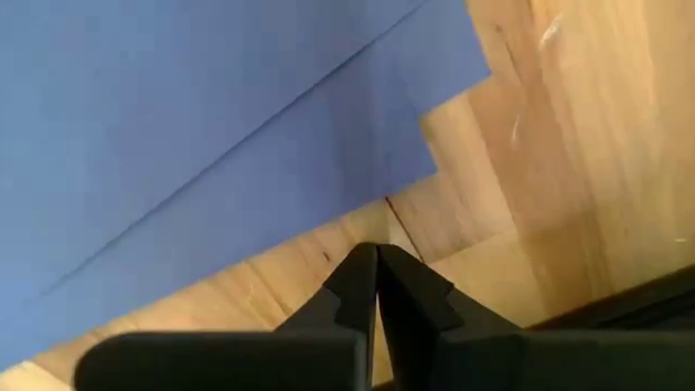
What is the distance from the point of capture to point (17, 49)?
0.08 m

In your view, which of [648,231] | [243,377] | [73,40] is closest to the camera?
[243,377]

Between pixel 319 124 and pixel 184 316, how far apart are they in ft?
0.24

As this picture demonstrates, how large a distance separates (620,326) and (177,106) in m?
0.15

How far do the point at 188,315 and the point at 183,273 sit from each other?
0.02 meters

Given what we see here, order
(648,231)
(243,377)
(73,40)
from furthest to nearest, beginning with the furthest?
(648,231) > (73,40) > (243,377)

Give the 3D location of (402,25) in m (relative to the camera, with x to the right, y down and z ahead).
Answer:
(0.012, -0.037, 0.078)

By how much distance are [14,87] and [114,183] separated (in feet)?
0.10

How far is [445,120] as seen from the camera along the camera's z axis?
0.09 metres

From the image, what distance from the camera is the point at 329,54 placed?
8.2 cm

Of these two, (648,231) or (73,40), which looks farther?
(648,231)

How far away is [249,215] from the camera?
9.7cm

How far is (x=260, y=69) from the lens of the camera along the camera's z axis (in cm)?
8.2

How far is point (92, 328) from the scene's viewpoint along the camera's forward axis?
0.364 feet

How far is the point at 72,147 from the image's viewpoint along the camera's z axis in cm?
8.8

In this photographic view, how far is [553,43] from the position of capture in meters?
0.08

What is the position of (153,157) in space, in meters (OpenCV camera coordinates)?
(-0.049, -0.010, 0.090)

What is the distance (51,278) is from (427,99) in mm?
117

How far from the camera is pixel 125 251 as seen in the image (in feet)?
0.33

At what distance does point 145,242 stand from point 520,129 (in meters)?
0.10

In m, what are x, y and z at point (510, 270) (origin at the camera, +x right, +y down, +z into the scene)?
(0.049, 0.022, 0.107)

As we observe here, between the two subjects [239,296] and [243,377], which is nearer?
[243,377]
